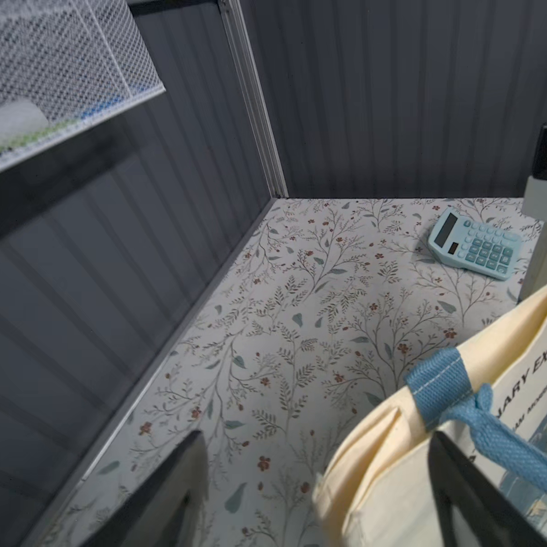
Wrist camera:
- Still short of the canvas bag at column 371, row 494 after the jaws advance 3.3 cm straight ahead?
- no
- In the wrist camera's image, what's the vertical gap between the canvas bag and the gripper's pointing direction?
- Looks like 5.0 cm down.
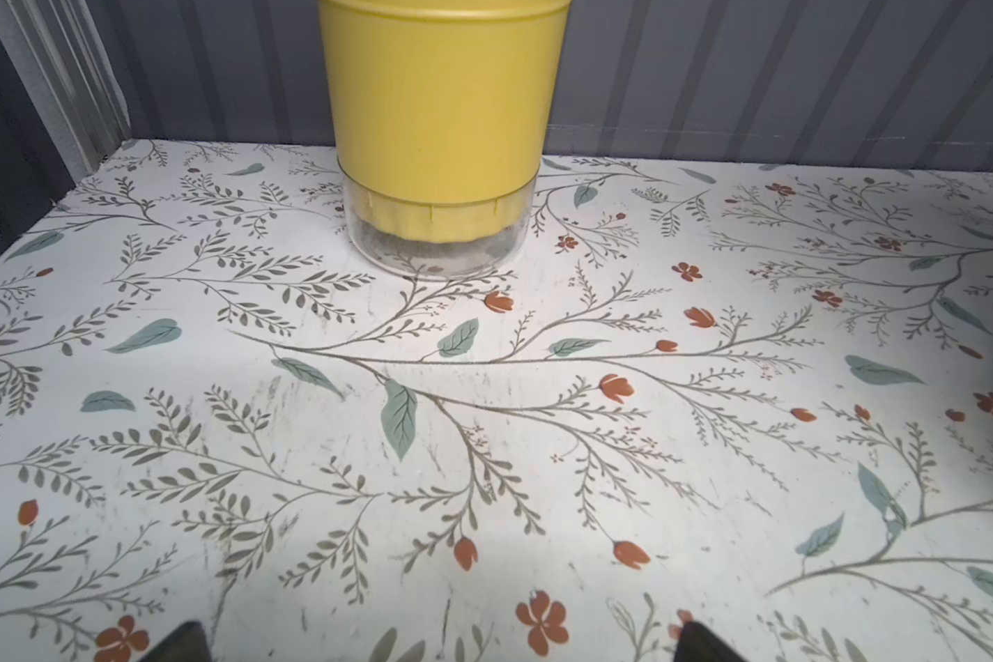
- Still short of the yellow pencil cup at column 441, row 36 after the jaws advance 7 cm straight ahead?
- yes
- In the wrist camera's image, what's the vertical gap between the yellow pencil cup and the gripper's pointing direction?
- Looks like 11.4 cm up.
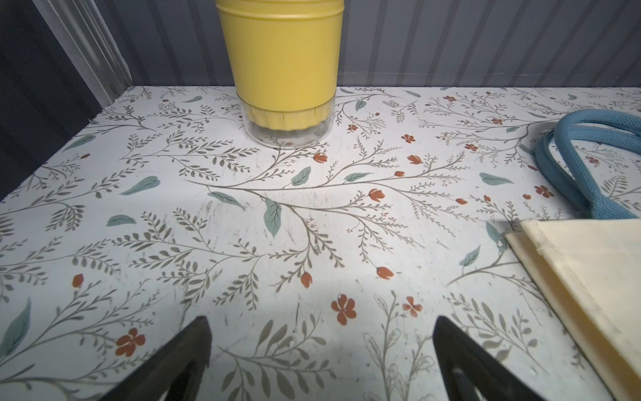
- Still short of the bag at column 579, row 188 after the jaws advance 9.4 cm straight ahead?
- yes
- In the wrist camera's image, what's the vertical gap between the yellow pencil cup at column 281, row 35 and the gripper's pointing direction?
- Looks like 11.4 cm up.
